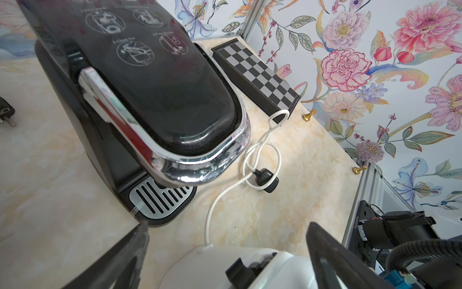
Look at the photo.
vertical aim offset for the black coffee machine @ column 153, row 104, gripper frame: Up by 6 cm
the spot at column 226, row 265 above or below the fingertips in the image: Below
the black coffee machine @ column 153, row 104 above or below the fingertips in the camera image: Above
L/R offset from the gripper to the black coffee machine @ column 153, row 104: Left by 5 cm
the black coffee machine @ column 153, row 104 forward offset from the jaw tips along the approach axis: 4 cm
